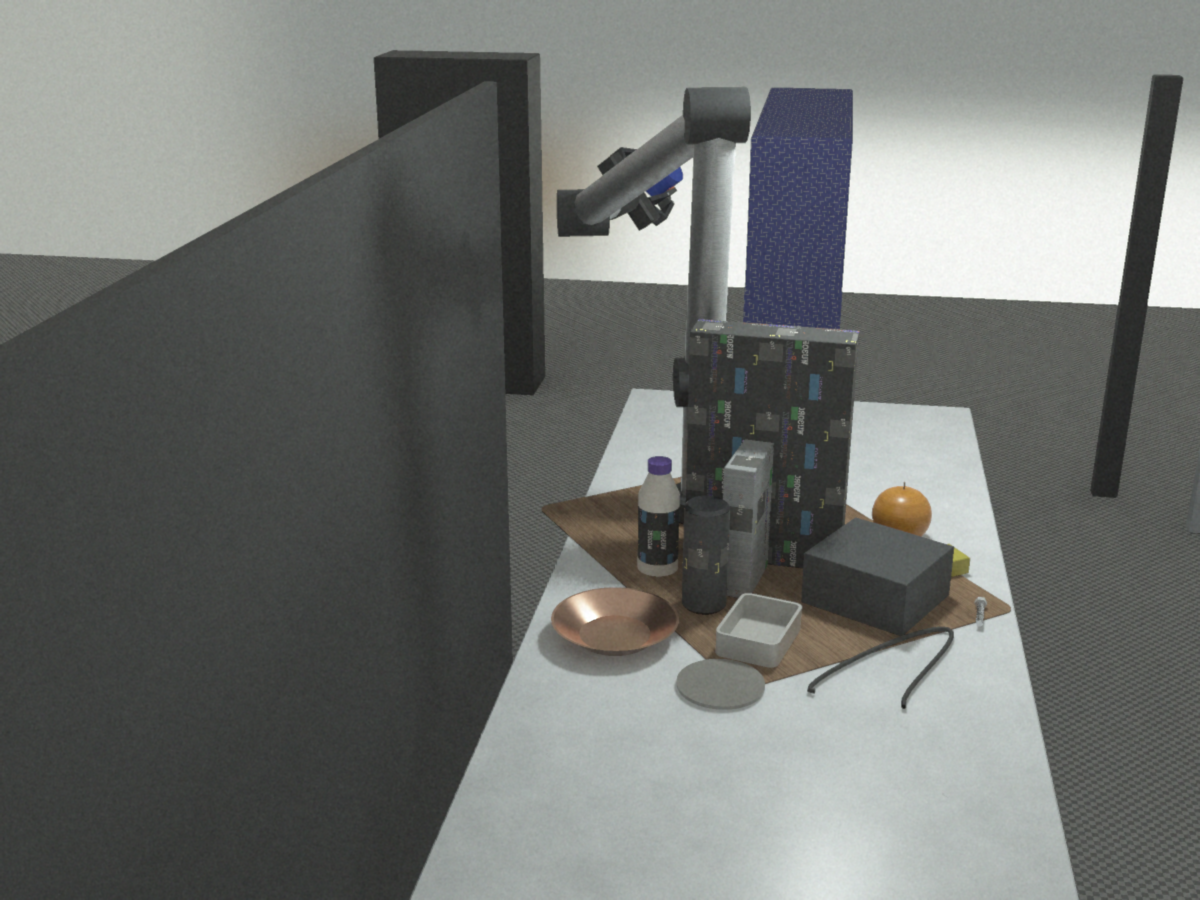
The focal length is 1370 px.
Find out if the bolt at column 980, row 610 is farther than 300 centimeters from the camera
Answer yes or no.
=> No.
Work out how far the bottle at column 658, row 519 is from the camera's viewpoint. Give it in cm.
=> Approximately 168 centimeters.
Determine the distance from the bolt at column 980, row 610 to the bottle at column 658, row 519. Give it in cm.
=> Approximately 39 centimeters.
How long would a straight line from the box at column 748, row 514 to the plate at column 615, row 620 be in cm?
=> Approximately 20 centimeters.
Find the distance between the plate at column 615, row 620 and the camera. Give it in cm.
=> Approximately 160 centimeters.
